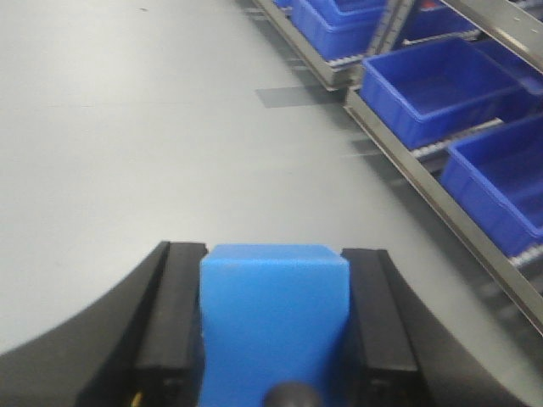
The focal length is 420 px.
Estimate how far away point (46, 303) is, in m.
1.113
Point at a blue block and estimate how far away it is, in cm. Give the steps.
Position in the image: (276, 322)
Opposite edges: (274, 384), (275, 244)
Span in the image = sqrt((275 - 274)**2 + (384 - 244)**2) = 140 px
Physical span ~ 3.4 cm
Distance from the camera = focal length * physical span / span in the image = 420 * 3.4 / 140 = 10.2 cm
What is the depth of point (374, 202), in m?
1.606
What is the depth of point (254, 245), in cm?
11.7
